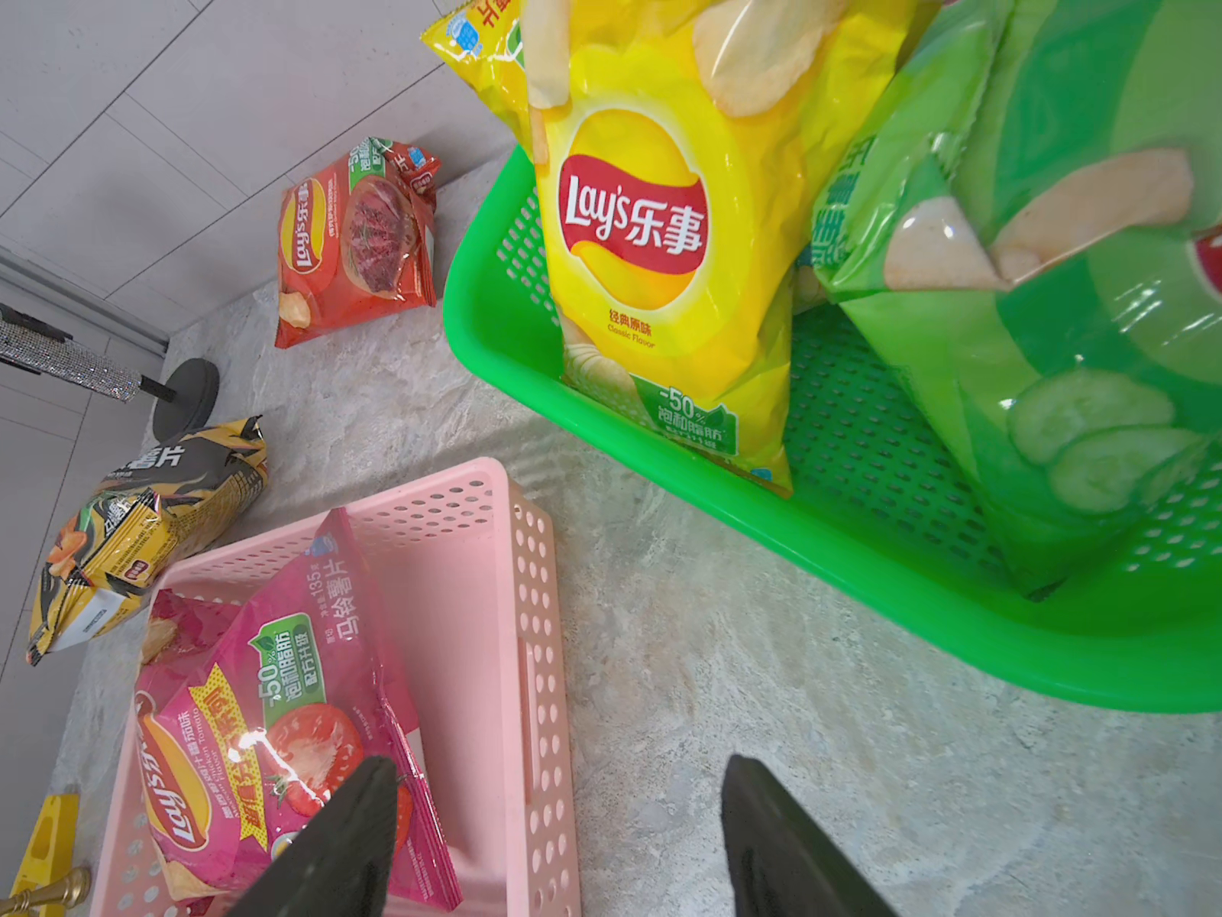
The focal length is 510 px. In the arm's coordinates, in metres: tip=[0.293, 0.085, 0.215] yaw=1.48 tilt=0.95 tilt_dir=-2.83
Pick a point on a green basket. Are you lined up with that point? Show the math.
Green basket: at (1102, 638)
Spot straight below the gripper: (757, 734)
Offset right in the image ≈ 0.115 m
Offset up in the image ≈ 0.031 m
Image right, in the arm's axes = (cos(yaw), sin(yaw)) = (cos(1.48), sin(1.48)) = (0.091, 0.996)
Image up, in the arm's axes = (-sin(yaw), cos(yaw)) = (-0.996, 0.091)
Move = offset right · image right + offset up · image up = 0.115 · (0.091, 0.996) + 0.031 · (-0.996, 0.091) = (-0.020, 0.117) m
Goal = tip + move = (0.293, 0.085) + (-0.020, 0.117) = (0.273, 0.202) m
Length of the move = √((-0.020)² + 0.117²) = 0.119 m
Lined up (within 0.02 m)? 0.119 ≥ 0.02, so no
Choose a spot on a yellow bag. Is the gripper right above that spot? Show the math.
Yellow bag: at (699, 112)
Spot straight below the gripper: (757, 734)
Offset right in the image ≈ 0.036 m, ignoring height (the point only appears left of the landing spot because of the viewpoint)
Offset up in the image ≈ 0.182 m
Image right, in the arm's axes = (cos(yaw), sin(yaw)) = (cos(1.48), sin(1.48)) = (0.091, 0.996)
Image up, in the arm's axes = (-sin(yaw), cos(yaw)) = (-0.996, 0.091)
Move = offset right · image right + offset up · image up = 0.036 · (0.091, 0.996) + 0.182 · (-0.996, 0.091) = (-0.178, 0.052) m
Goal = tip + move = (0.293, 0.085) + (-0.178, 0.052) = (0.115, 0.137) m
Length of the move = √((-0.178)² + 0.052²) = 0.185 m
Lined up (within 0.02 m)? 0.185 ≥ 0.02, so no
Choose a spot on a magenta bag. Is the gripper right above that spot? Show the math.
Magenta bag: at (272, 685)
Spot straight below the gripper: (757, 734)
Offset right in the image ≈ -0.241 m
Offset up in the image ≈ 0.021 m
Image right, in the arm's axes = (cos(yaw), sin(yaw)) = (cos(1.48), sin(1.48)) = (0.091, 0.996)
Image up, in the arm's axes = (-sin(yaw), cos(yaw)) = (-0.996, 0.091)
Move = offset right · image right + offset up · image up = -0.241 · (0.091, 0.996) + 0.021 · (-0.996, 0.091) = (-0.043, -0.238) m
Goal = tip + move = (0.293, 0.085) + (-0.043, -0.238) = (0.250, -0.153) m
Length of the move = √((-0.043)² + (-0.238)²) = 0.242 m
Lined up (within 0.02 m)? 0.242 ≥ 0.02, so no
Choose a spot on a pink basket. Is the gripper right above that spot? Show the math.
Pink basket: at (455, 536)
Spot straight below the gripper: (757, 734)
Offset right in the image ≈ -0.191 m
Offset up in the image ≈ 0.118 m
Image right, in the arm's axes = (cos(yaw), sin(yaw)) = (cos(1.48), sin(1.48)) = (0.091, 0.996)
Image up, in the arm's axes = (-sin(yaw), cos(yaw)) = (-0.996, 0.091)
Move = offset right · image right + offset up · image up = -0.191 · (0.091, 0.996) + 0.118 · (-0.996, 0.091) = (-0.135, -0.179) m
Goal = tip + move = (0.293, 0.085) + (-0.135, -0.179) = (0.158, -0.094) m
Length of the move = √((-0.135)² + (-0.179)²) = 0.224 m
Lined up (within 0.02 m)? 0.224 ≥ 0.02, so no
